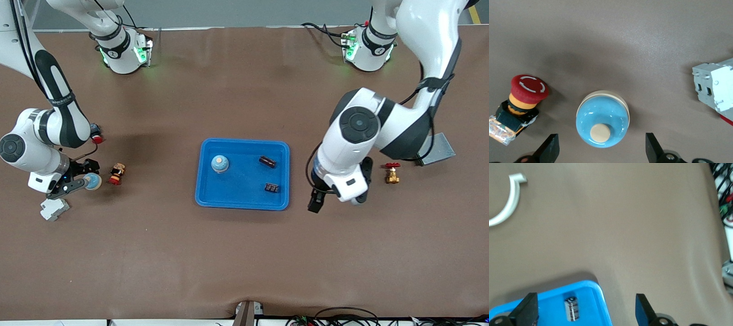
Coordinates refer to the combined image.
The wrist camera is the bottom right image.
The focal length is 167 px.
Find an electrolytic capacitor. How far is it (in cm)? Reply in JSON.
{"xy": [570, 308], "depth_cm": 37.1}
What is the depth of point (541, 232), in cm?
37.2
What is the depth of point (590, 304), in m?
0.402
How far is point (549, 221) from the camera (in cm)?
37.0
